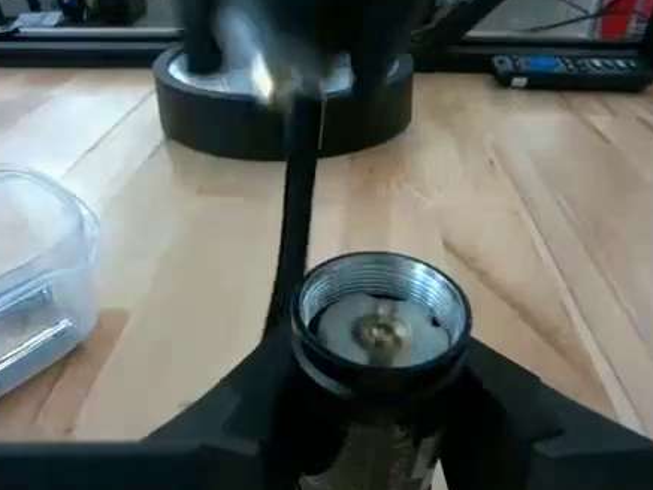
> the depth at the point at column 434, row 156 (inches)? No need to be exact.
13 in.
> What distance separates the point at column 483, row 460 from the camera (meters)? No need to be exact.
0.07 m.
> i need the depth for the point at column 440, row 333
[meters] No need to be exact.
0.08 m.
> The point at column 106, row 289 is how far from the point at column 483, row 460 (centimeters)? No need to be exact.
19 cm.
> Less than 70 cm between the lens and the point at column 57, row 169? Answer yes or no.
Yes.
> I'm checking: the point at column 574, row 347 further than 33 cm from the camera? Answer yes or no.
No.
